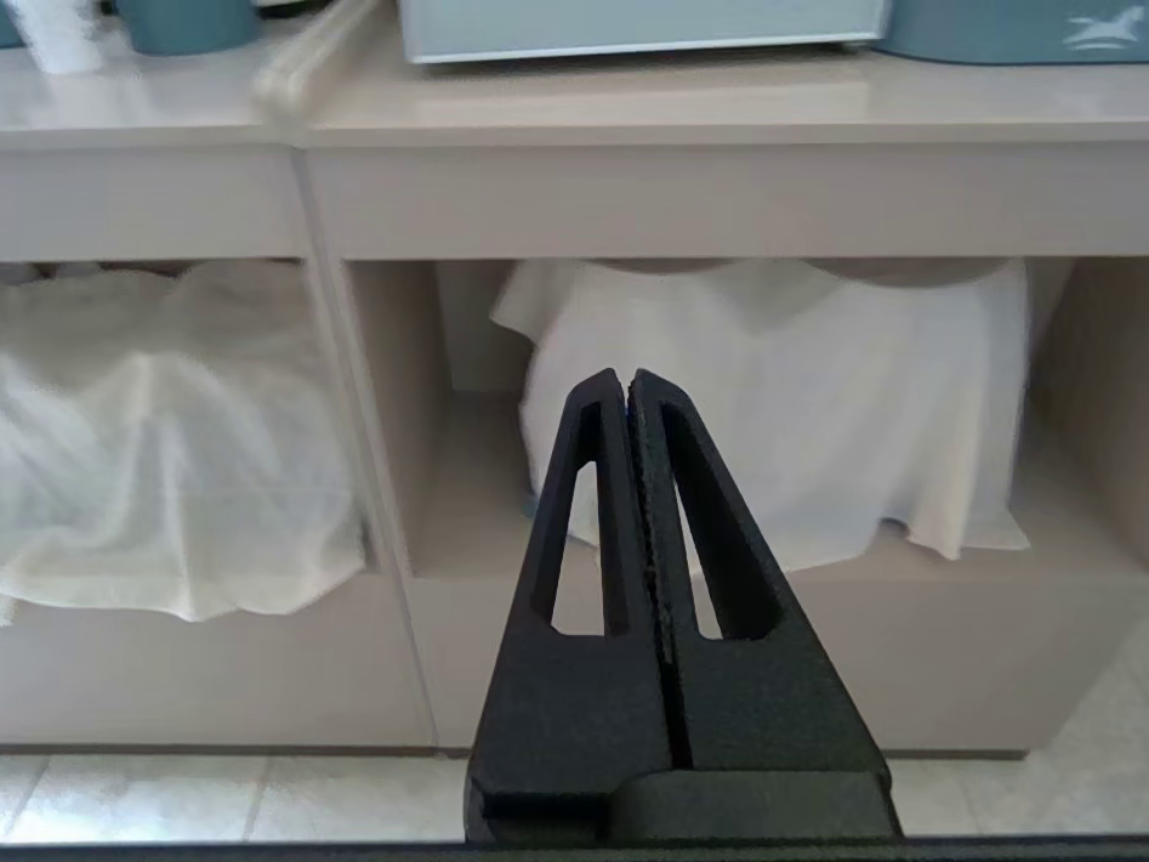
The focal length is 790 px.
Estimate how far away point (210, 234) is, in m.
0.605
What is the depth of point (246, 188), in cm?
57.9
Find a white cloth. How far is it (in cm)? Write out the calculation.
Position in the image: (64, 451)
Opposite edges: (55, 281), (78, 606)
Size in the image = sqrt((78 - 55)**2 + (606 - 281)**2) = 326 px
True size ~ 37.8 cm
Distance = focal length * true size / size in the image = 790 * 37.8 / 326 = 91.6 cm
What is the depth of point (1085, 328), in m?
0.964
